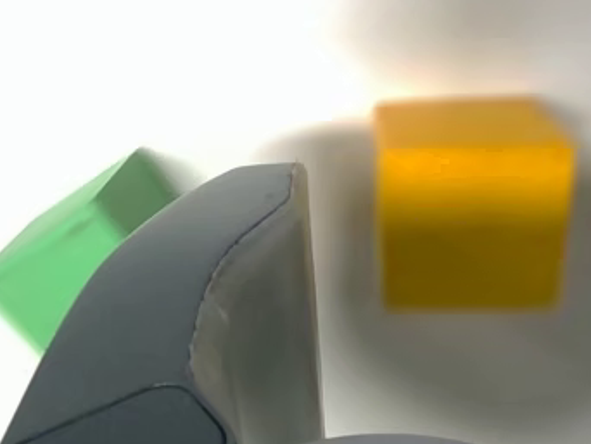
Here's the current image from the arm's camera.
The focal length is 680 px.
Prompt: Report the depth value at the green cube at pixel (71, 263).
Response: 157 mm

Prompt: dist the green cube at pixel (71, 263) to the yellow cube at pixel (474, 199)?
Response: 92 mm

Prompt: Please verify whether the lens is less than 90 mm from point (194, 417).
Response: yep

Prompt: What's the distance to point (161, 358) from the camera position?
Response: 78 mm

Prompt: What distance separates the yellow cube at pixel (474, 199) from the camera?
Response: 143 mm

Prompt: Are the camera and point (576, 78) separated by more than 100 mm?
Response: yep

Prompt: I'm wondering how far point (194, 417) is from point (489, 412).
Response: 168 mm

